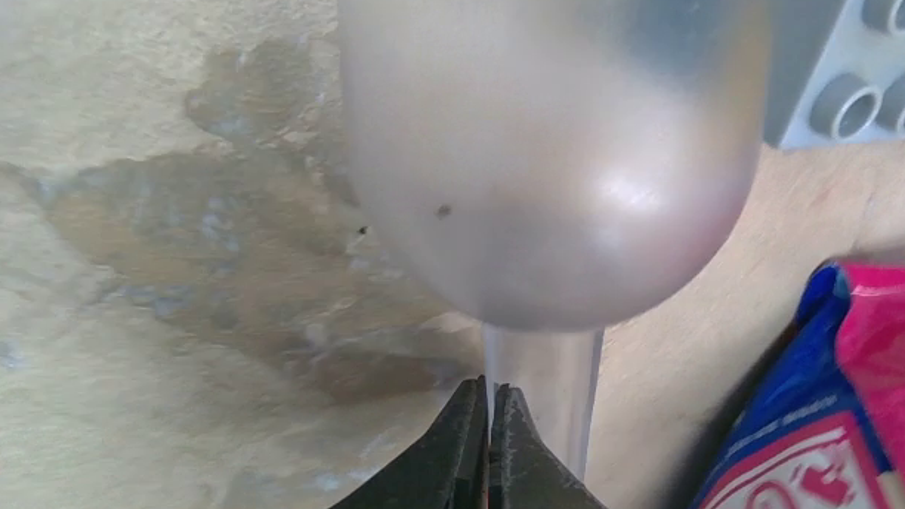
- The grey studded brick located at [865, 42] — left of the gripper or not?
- no
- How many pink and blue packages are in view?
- One
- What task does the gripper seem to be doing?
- Grasping or holding a scoop-like utensil by its handle
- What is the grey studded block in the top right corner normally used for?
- Building things in play
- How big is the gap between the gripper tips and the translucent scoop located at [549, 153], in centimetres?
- ~6.6 cm
